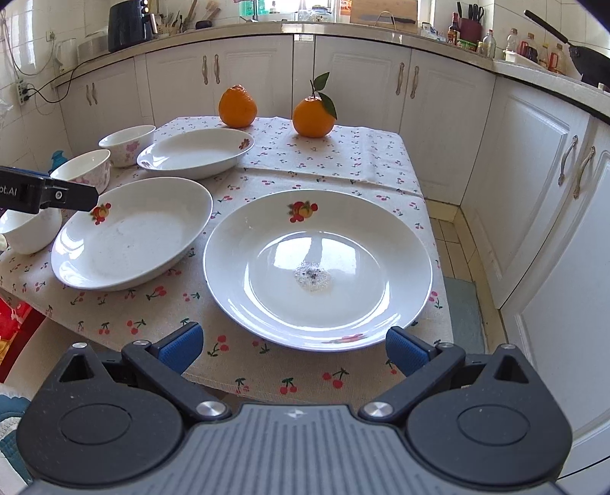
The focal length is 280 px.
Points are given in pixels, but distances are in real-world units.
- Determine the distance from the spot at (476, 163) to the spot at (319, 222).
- ~1.142 metres
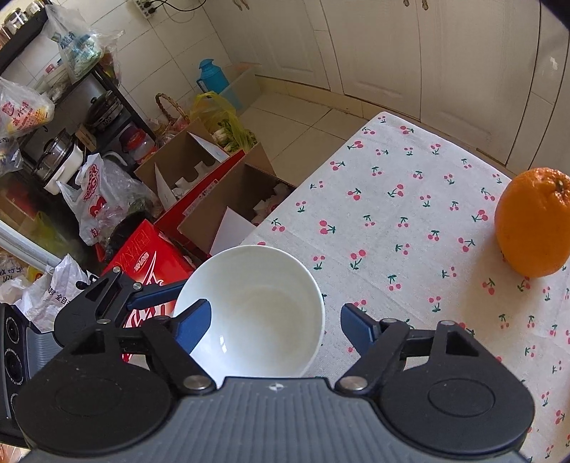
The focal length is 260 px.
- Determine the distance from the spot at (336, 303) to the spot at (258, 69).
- ~1.548 metres
